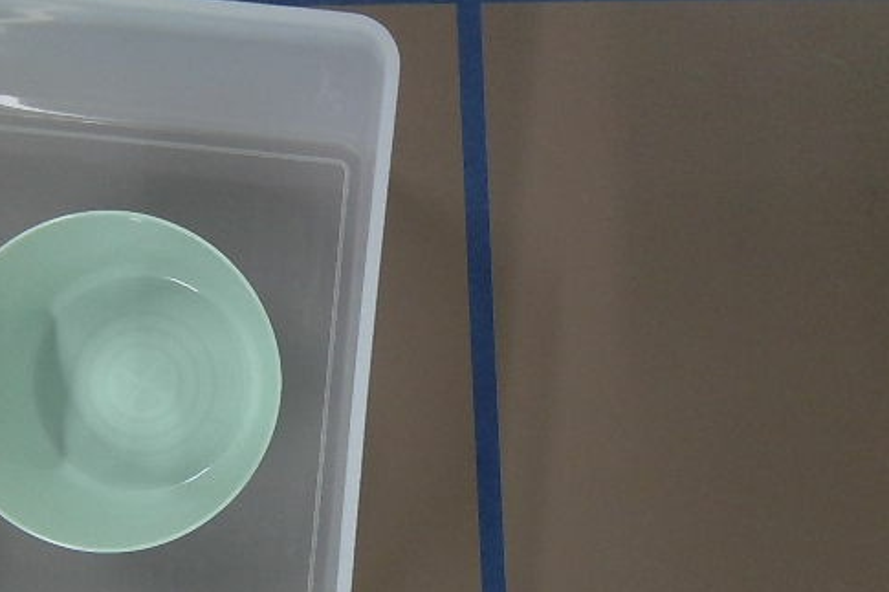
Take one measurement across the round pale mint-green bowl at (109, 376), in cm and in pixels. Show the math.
True size ≈ 12.0 cm
Edges: (109, 211), (109, 550)
Size in the image = 550 - 211 = 339 px
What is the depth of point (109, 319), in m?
0.345
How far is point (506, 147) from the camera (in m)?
0.352
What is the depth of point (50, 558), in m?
0.343
